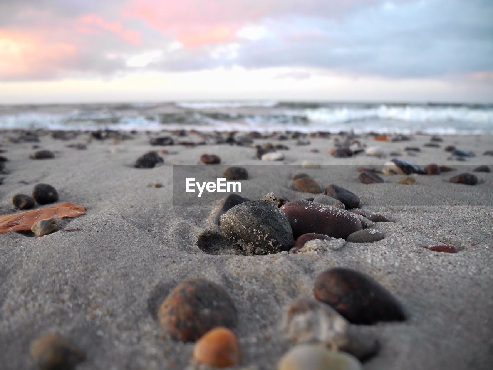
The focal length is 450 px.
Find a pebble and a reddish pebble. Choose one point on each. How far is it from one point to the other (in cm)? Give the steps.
Pebble: pixel (357, 296), depth ≈ 20.5 cm
Reddish pebble: pixel (441, 248), depth ≈ 26.7 cm
Gap across the image ≈ 6.7 cm
Depth gap = 26.7 − 20.5 = 6.2 cm
Total distance = √(gap across the image² + depth gap²) = √(6.7² + 6.2²) = 9.1 cm
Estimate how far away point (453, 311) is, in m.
0.21
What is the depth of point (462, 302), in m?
0.21
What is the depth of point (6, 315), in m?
0.21
